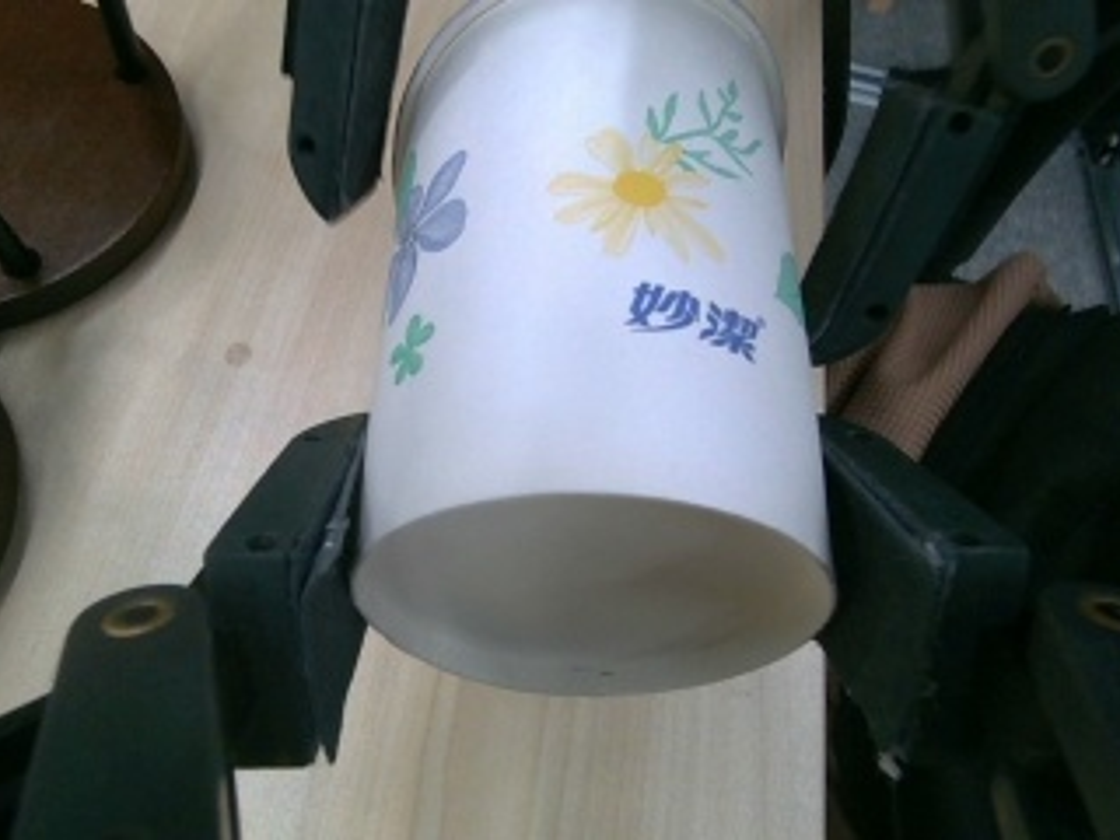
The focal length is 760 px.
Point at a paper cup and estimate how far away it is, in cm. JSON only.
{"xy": [593, 561], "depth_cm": 6.8}
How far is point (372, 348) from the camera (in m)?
0.19
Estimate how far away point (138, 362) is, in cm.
18.1
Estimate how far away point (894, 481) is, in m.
0.07
